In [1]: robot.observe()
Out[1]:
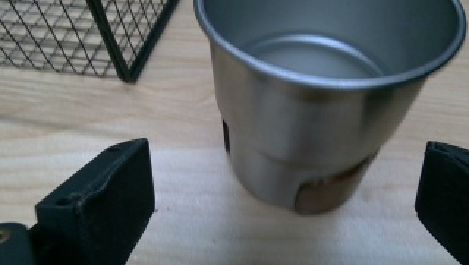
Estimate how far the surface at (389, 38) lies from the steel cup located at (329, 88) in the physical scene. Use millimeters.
65 millimeters
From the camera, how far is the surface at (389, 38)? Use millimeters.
118 millimeters
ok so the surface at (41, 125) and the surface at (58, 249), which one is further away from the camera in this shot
The surface at (41, 125)
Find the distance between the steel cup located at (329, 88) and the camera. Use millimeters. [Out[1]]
72 millimeters
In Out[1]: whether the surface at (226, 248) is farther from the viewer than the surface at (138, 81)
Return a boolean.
False
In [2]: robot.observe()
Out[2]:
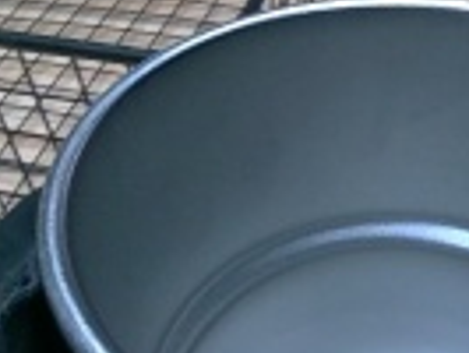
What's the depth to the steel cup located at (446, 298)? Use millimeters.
116 millimeters
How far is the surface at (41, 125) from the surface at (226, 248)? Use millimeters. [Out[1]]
121 millimeters
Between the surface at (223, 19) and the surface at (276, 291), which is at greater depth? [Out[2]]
The surface at (223, 19)
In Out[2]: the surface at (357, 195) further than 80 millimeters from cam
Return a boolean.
True
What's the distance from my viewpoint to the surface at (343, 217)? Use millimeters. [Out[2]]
113 millimeters
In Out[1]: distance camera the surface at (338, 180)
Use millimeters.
116 millimeters
